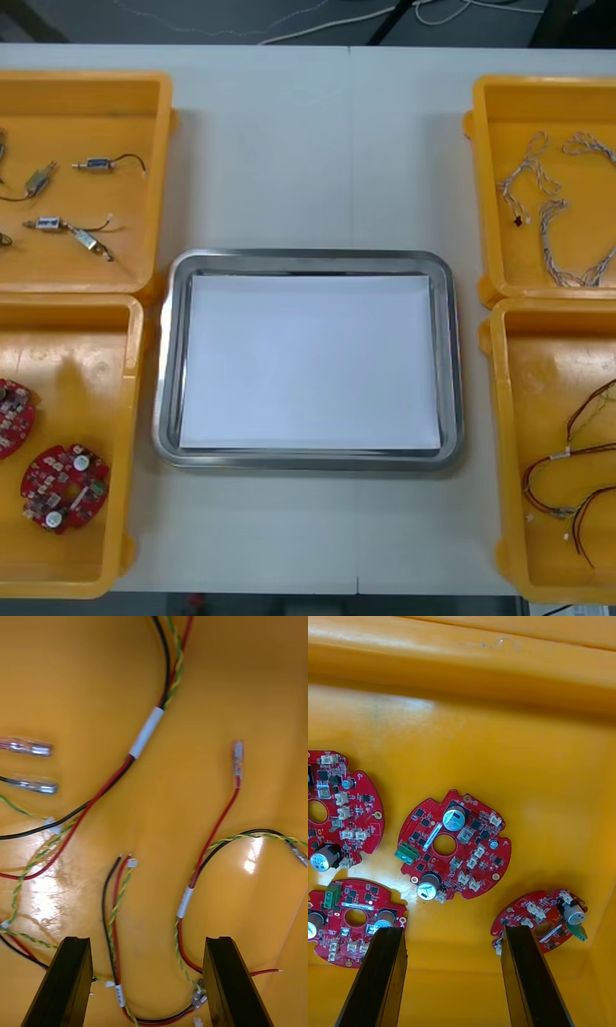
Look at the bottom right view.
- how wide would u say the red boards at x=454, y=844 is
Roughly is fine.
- About 9 centimetres
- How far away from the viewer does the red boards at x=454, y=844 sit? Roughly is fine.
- About 21 centimetres
